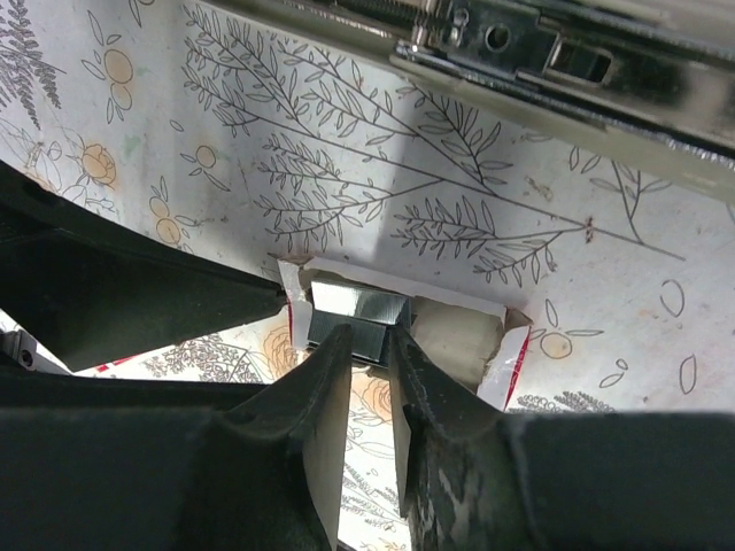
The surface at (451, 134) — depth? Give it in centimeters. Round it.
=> 12 centimeters.
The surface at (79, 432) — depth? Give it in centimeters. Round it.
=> 3 centimeters.
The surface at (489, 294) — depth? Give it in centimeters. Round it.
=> 14 centimeters.
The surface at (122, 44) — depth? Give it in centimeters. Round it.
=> 15 centimeters.
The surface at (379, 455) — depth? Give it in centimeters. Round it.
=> 19 centimeters.
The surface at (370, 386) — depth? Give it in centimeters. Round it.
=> 18 centimeters.
